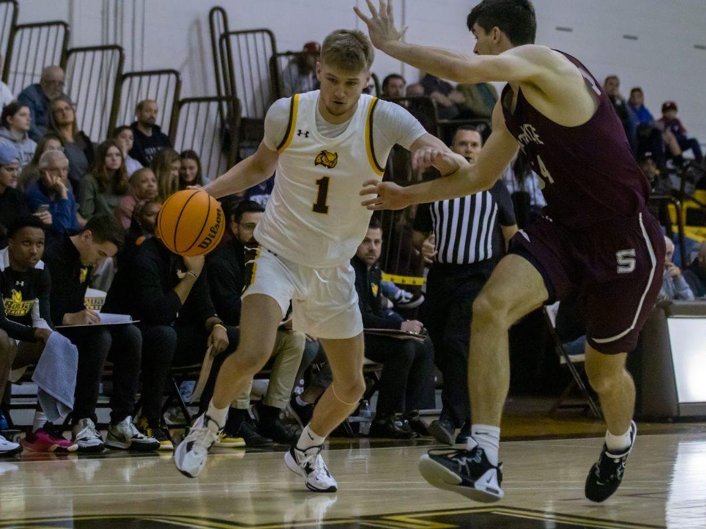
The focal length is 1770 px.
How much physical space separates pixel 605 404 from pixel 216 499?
1.65m

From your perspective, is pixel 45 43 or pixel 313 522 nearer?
pixel 313 522

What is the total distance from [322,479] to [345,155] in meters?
1.42

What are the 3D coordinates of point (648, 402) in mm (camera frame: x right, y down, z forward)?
(2445, 1140, 14634)

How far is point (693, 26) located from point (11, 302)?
18.9 metres

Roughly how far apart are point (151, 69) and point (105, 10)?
949mm

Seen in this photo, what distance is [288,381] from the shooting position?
11875 mm

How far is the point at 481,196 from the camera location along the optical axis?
1210 cm

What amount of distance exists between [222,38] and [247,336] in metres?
13.0

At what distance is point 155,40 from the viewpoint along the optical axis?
19910mm

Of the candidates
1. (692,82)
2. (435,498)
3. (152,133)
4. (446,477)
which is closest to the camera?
(446,477)

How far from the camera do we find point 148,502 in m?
7.09

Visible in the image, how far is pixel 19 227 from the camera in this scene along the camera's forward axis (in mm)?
11056

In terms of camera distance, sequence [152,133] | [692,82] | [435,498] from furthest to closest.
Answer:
[692,82] → [152,133] → [435,498]

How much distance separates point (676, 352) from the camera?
14.7m

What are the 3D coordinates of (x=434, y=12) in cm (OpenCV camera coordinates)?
(107, -330, 2322)

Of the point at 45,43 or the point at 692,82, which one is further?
the point at 692,82

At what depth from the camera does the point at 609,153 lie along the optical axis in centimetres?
679

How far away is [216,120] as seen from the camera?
20025 mm

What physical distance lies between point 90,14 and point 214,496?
12411mm

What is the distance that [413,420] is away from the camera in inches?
517

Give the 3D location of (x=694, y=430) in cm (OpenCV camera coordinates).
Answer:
(256, 125, 1328)

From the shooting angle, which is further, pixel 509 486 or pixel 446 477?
pixel 509 486
